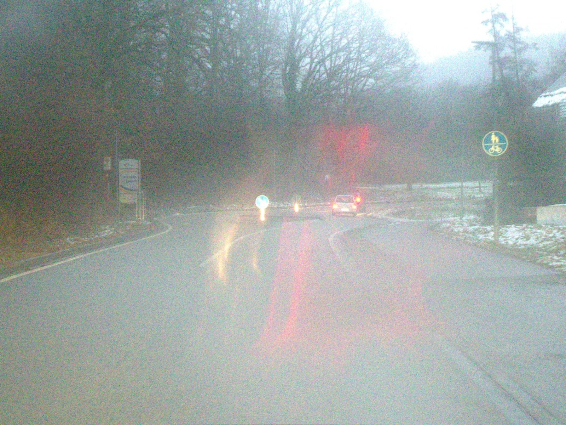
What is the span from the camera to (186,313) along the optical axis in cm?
1513

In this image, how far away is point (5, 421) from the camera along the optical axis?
7997 millimetres

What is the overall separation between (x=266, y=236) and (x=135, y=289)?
120 ft

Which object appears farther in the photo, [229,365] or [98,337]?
[98,337]

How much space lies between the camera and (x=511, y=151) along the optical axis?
29224 millimetres

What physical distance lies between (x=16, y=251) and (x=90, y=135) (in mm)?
15400

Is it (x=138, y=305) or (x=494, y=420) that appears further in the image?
(x=138, y=305)

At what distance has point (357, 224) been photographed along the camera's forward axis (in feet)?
258

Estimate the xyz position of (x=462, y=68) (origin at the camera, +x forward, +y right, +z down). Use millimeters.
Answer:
(29153, 4319, -3441)

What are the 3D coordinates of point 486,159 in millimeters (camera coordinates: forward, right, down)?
(29306, 4914, -1258)

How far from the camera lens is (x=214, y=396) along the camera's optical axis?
9.02 metres

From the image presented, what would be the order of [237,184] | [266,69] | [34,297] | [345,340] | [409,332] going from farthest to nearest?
1. [266,69]
2. [237,184]
3. [34,297]
4. [409,332]
5. [345,340]

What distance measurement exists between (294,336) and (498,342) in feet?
6.94

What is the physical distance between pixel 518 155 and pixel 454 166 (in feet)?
5.12

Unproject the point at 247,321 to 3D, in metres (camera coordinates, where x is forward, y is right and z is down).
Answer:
(14.13, -0.41, 1.27)

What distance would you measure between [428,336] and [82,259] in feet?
49.4

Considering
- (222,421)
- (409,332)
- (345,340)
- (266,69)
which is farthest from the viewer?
(266,69)

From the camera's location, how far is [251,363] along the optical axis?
10.7m

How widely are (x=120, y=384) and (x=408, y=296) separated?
9.72 metres

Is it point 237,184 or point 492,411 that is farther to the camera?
point 237,184

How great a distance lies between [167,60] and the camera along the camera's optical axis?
5333 centimetres

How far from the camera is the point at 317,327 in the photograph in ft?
44.7

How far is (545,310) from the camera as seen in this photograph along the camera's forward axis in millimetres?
15426
